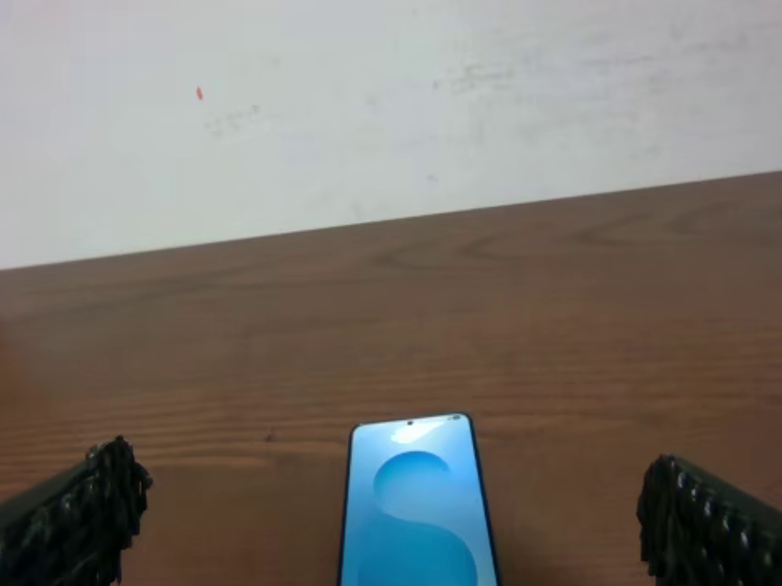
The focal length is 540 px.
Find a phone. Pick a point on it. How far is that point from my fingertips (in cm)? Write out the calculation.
Where the fingertips would meet: pixel (385, 484), depth ≈ 9.5 cm
Phone: pixel (416, 526), depth ≈ 26.6 cm
Ahead = object depth - fingertip depth = 26.6 - 9.5 = 17.1 cm
Right of the fingertips ≈ 1.4 cm
Down from the fingertips ≈ 8.2 cm
Distance = √(ahead² + right² + down²) = √(17.1² + 1.4² + 8.2²) = 19.0 cm
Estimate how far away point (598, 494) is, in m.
0.28
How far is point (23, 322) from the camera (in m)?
0.53
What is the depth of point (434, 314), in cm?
44.2
